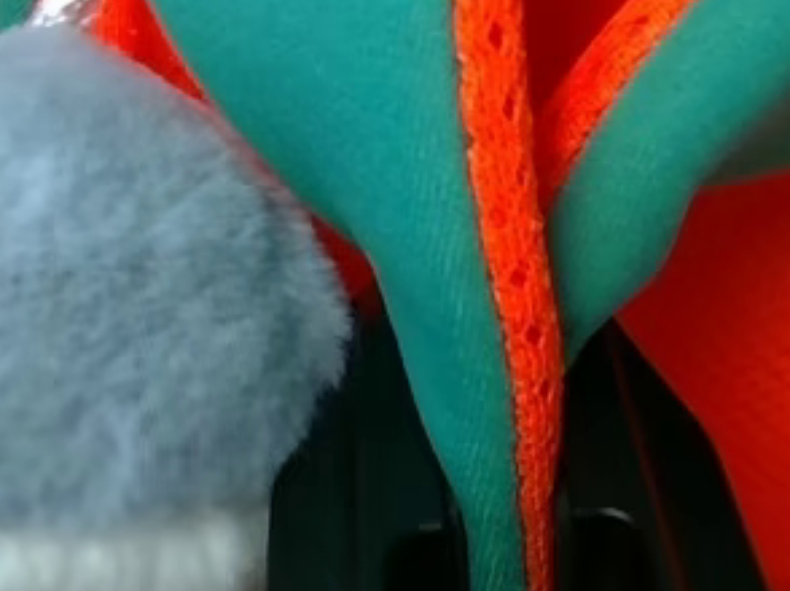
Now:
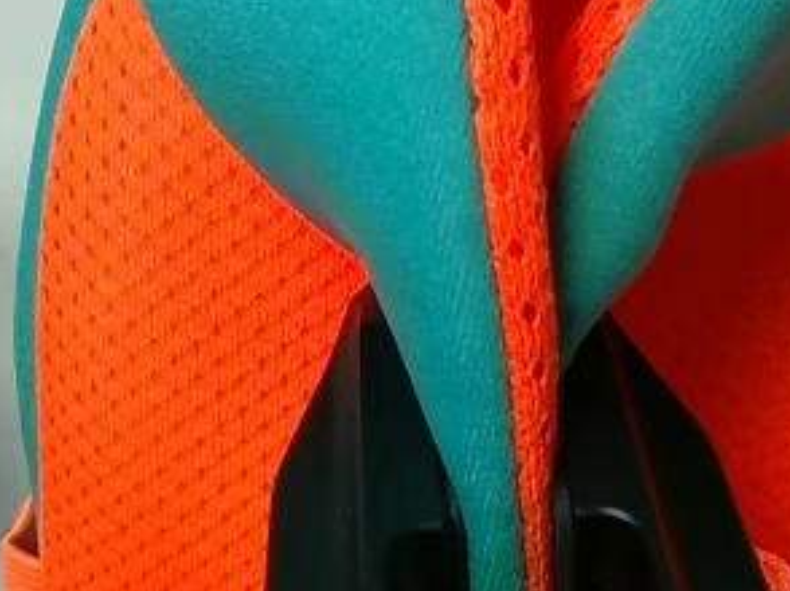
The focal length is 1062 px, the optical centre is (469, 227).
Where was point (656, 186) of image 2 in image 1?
moved
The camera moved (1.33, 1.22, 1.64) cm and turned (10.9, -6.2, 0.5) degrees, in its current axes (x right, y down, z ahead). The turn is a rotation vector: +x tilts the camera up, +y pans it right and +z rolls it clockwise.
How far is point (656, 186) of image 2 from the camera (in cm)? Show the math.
Same point in image 1: it moved, so can't triangulate
Depth ≈ 8.3 cm
